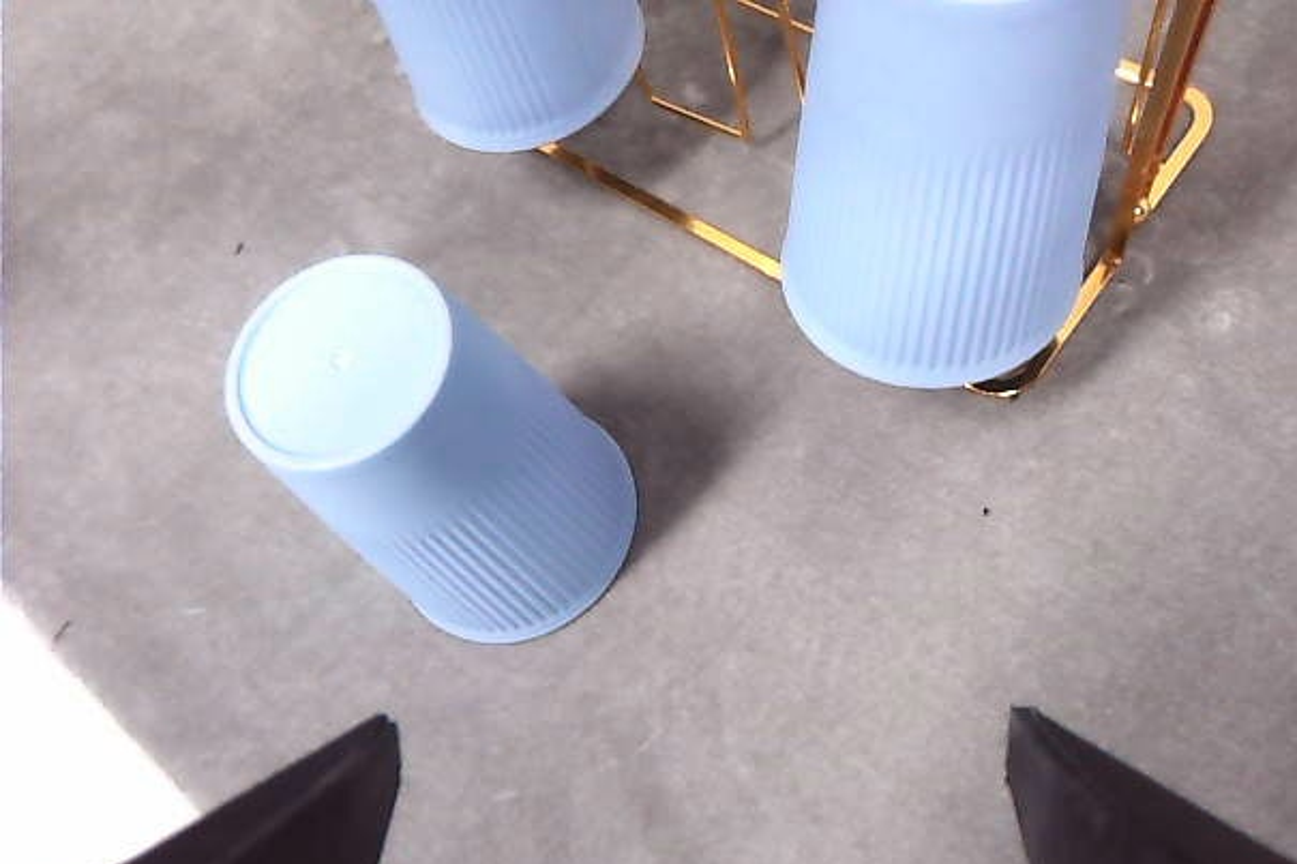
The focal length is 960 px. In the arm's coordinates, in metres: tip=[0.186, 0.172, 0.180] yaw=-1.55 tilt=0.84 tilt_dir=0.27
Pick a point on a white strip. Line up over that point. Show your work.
White strip: at (65, 796)
Where the gripper would land: (849, 862)
Gap right in the image ≈ -0.251 m
Gap up in the image ≈ 0.021 m
Image right, in the arm's axes = (cos(yaw), sin(yaw)) = (cos(-1.55), sin(-1.55)) = (0.021, -1.000)
Image up, in the arm's axes = (-sin(yaw), cos(yaw)) = (1.000, 0.021)
Move = gap right × image right + gap up × image up = -0.251 × (0.021, -1.000) + 0.021 × (1.000, 0.021) = (0.016, 0.251) m
Target = tip + move = (0.186, 0.172) + (0.016, 0.251) = (0.202, 0.423) m
Distance to move = √(0.016² + 0.251²) = 0.252 m
Lined up to begin with (within 0.02 m)? 0.252 ≥ 0.02, so no
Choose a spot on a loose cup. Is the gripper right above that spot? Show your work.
Loose cup: at (419, 440)
Where the gripper would land: (849, 862)
Gap right in the image ≈ -0.079 m
Gap up in the image ≈ 0.080 m
Image right, in the arm's axes = (cos(yaw), sin(yaw)) = (cos(-1.55), sin(-1.55)) = (0.021, -1.000)
Image up, in the arm's axes = (-sin(yaw), cos(yaw)) = (1.000, 0.021)
Move = gap right × image right + gap up × image up = -0.079 × (0.021, -1.000) + 0.080 × (1.000, 0.021) = (0.078, 0.081) m
Target = tip + move = (0.186, 0.172) + (0.078, 0.081) = (0.264, 0.253) m
Distance to move = √(0.078² + 0.081²) = 0.112 m
Lined up (within 0.02 m)? 0.112 ≥ 0.02, so no
